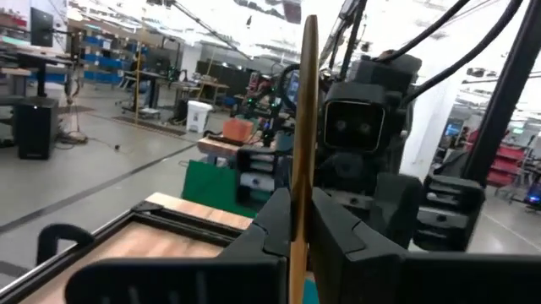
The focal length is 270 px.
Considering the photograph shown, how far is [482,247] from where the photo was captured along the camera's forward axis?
3272mm

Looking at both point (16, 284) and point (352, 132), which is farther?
point (16, 284)

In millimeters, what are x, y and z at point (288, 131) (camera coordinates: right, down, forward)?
(115, -160, 1922)

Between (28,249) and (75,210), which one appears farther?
(75,210)

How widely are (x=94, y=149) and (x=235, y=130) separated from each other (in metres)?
2.617

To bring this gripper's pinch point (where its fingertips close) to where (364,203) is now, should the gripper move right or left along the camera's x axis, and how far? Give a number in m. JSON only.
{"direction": "right", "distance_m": 0.061}

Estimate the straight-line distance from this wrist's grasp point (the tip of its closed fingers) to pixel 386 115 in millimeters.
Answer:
132

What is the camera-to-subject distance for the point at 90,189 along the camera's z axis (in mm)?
2571

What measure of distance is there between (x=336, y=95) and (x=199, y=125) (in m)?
5.375

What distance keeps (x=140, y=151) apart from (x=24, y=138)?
129.3 centimetres

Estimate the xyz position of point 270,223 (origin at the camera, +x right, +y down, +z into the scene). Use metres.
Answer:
(-0.001, 0.019, 0.074)

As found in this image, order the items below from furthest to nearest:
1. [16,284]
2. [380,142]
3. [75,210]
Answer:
[75,210], [16,284], [380,142]

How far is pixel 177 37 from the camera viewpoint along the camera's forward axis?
531.1 cm

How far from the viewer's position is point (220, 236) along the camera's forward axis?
692mm

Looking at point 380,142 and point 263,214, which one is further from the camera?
point 380,142

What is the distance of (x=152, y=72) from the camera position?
541.4 centimetres

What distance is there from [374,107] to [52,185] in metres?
3.105

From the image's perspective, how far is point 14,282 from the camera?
431 mm

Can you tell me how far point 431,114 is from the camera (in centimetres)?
385.6

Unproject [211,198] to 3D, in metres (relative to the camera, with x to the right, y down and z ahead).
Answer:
(-0.384, 0.284, 1.739)

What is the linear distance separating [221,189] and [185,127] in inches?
170.95

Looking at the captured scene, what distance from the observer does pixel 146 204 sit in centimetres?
74.4

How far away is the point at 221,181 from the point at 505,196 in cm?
556.5

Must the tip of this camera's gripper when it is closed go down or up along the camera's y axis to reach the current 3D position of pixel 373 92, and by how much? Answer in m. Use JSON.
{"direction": "up", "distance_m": 0.068}

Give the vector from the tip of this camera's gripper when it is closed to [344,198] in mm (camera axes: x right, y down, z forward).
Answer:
(47, 16, 107)

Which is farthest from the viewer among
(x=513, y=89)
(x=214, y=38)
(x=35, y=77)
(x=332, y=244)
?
(x=214, y=38)

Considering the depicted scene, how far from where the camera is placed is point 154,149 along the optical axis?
13.597ft
